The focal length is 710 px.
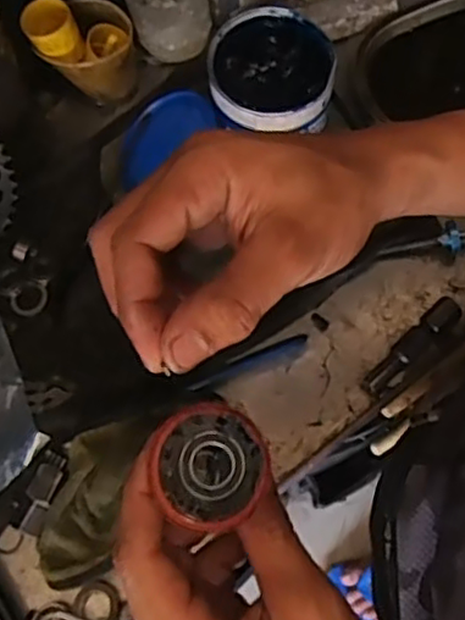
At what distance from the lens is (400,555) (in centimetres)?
48.2

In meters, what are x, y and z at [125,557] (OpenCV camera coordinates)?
(-0.040, 0.092, 0.280)

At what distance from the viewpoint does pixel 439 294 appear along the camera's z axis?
564 millimetres

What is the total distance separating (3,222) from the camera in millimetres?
584

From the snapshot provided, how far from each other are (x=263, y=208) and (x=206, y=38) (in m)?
0.42

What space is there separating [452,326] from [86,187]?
32.8cm

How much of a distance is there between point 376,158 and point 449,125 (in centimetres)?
5.2

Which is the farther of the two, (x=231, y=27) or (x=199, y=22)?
(x=199, y=22)

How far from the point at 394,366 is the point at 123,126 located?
0.31 metres

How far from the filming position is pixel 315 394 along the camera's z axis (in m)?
0.55

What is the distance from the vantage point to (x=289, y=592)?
28.3 centimetres

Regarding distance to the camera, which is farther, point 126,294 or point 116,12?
point 116,12

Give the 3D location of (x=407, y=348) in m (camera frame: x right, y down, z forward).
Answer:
(0.132, 0.029, 0.535)

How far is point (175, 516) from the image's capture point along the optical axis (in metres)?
0.28

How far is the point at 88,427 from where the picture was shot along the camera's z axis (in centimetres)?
53.5

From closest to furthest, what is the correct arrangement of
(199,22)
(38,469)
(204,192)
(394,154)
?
(204,192)
(394,154)
(38,469)
(199,22)

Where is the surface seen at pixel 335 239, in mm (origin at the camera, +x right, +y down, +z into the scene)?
(41, -28, 280)

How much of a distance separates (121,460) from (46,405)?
0.09 metres

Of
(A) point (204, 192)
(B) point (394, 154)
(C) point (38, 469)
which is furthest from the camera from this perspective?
(C) point (38, 469)

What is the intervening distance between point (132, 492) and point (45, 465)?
10.18 inches

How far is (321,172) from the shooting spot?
0.28 m

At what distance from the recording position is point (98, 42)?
606 mm

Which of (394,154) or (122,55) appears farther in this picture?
(122,55)
